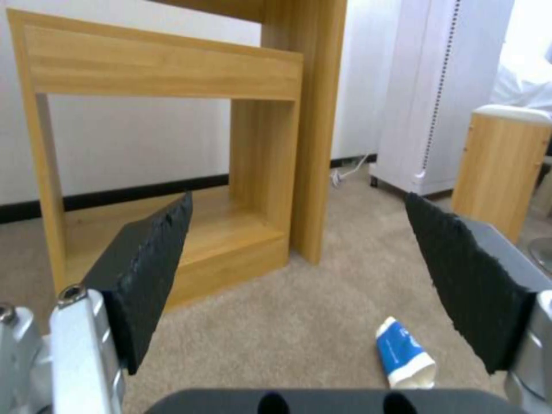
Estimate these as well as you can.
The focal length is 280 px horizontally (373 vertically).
### Which one is more distant from the lens: the spot at x=199, y=371 or the spot at x=93, y=72?
A) the spot at x=93, y=72
B) the spot at x=199, y=371
B

### I wonder if the spot at x=306, y=250 is further away from the camera than the spot at x=149, y=397.
A) Yes
B) No
A

### distance camera the spot at x=215, y=117
A) 33.4 cm
B) 124.0 cm
C) 64.4 cm
B

### Work out which of the spot at x=179, y=306 and the spot at x=336, y=242 is closer to the camera.
A) the spot at x=179, y=306
B) the spot at x=336, y=242
A

